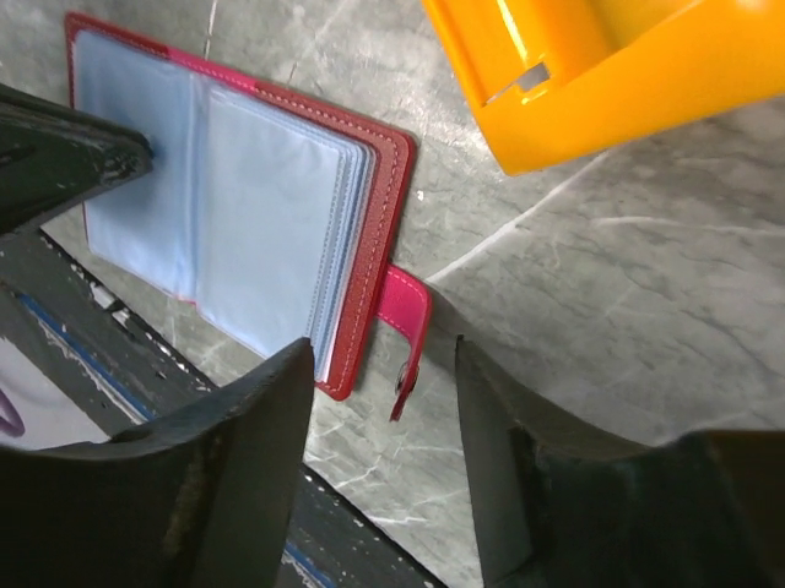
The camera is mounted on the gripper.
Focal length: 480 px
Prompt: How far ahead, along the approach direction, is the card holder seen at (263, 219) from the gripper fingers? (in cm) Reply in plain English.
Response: Measured along the approach axis, the fingertips are short of the card holder seen at (263, 219) by 4.6 cm.

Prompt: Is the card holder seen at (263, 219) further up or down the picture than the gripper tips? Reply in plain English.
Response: The card holder seen at (263, 219) is further up in the picture.

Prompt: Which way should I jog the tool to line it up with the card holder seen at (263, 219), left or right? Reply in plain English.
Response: Horizontally, the card holder seen at (263, 219) is offset from the gripper to the left.

